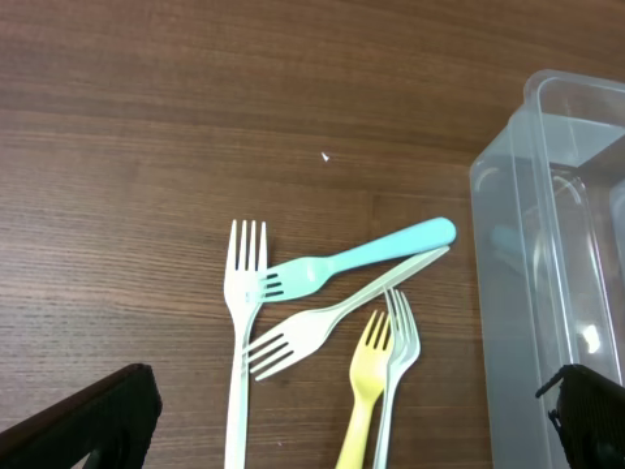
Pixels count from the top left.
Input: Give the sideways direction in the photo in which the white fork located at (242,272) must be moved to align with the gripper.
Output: right
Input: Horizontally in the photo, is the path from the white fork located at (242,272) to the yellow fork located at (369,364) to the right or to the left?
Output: right
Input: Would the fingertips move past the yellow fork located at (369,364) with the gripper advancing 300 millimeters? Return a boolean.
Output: true
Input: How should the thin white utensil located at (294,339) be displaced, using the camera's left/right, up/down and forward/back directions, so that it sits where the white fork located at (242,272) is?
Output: 35 millimeters left, 42 millimeters up, 6 millimeters forward
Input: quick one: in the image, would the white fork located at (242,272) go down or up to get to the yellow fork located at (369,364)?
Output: down
